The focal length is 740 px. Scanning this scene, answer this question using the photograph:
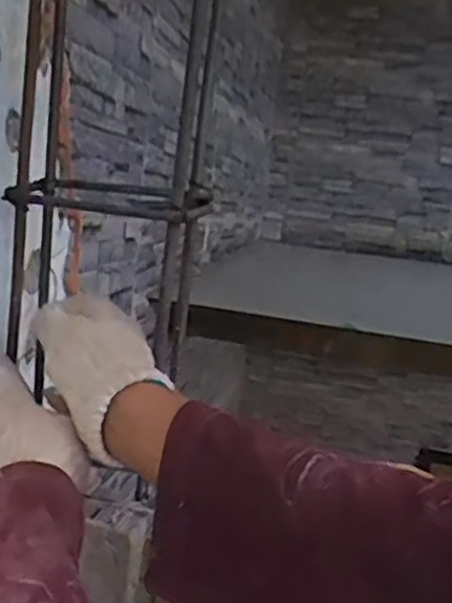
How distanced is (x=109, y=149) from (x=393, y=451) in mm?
1321

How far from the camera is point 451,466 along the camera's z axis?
1.938 m

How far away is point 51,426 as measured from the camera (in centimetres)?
44.8

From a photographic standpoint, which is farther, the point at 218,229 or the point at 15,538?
the point at 218,229

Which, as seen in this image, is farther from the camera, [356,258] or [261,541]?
[356,258]

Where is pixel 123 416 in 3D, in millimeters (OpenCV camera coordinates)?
(-61, 69, 435)

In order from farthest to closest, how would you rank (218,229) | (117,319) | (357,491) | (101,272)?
1. (218,229)
2. (101,272)
3. (117,319)
4. (357,491)

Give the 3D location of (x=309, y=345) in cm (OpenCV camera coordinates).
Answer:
(11.6, 6.2, 103.2)

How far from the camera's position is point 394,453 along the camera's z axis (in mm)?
1861

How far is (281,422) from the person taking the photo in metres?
1.954

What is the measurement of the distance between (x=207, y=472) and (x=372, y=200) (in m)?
1.520

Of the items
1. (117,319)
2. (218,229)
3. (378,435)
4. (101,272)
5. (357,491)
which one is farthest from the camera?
(378,435)

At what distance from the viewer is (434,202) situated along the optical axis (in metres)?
1.787

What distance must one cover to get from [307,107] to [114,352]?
143.4 cm

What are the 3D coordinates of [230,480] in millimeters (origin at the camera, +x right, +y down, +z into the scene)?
(2, 92, 373)

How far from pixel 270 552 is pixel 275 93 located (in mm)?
1490

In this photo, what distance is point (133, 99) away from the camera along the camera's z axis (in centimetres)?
80.6

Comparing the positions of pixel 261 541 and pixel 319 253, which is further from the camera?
pixel 319 253

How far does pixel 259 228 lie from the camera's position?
1815 mm

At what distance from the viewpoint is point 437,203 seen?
178.8 centimetres

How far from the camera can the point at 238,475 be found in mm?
373

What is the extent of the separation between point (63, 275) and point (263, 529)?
41.6cm

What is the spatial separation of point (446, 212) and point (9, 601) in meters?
1.618
